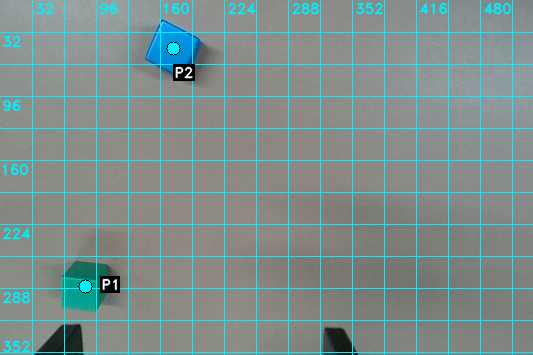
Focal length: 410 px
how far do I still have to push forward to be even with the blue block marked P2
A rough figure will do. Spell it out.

Thirty-three centimetres.

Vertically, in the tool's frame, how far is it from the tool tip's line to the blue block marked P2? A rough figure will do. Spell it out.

Eighteen centimetres up.

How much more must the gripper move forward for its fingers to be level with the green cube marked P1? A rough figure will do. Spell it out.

Thirty-eight centimetres.

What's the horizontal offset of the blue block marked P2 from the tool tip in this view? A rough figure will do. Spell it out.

Six centimetres to the left.

